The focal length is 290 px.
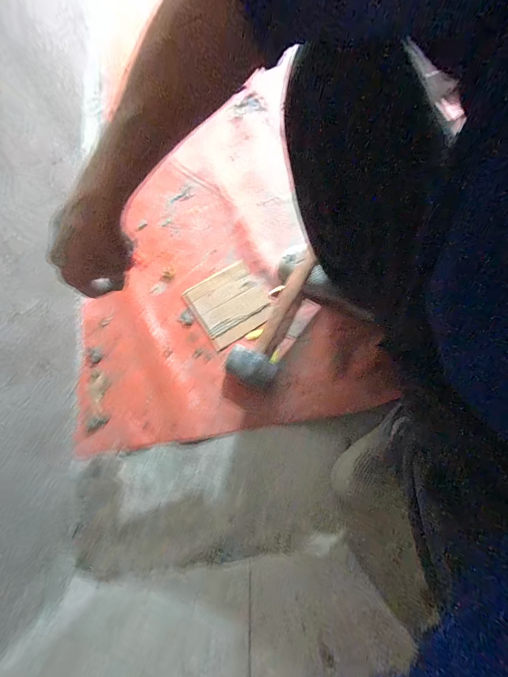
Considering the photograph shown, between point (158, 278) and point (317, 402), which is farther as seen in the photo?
point (158, 278)

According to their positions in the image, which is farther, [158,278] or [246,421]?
[158,278]

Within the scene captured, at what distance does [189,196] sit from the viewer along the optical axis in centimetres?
70.3

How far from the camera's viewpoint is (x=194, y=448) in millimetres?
556

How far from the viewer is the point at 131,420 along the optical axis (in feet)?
1.85

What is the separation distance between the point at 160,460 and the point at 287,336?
34.8 cm

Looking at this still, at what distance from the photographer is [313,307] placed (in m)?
0.62

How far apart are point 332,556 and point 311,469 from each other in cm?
13.6

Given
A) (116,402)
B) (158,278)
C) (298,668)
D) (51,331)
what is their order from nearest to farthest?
(298,668) < (51,331) < (116,402) < (158,278)

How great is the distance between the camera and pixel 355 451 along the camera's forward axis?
1.764 ft

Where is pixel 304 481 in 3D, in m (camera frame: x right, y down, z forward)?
(0.097, 0.272, 0.552)

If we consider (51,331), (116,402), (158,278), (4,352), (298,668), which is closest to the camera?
(298,668)

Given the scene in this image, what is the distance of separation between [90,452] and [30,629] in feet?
0.76

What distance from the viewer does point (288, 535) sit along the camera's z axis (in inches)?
20.16

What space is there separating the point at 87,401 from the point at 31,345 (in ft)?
0.48

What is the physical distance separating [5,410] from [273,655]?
0.44 m

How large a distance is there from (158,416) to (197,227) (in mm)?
431

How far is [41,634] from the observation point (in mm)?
382

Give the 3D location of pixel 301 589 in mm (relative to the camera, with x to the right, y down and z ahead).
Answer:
(66, 351, 404)

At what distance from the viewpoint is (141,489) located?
53.4 centimetres

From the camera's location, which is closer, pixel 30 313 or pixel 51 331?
pixel 30 313

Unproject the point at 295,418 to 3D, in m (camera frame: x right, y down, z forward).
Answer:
(0.082, 0.160, 0.576)

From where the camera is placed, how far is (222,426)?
0.57m
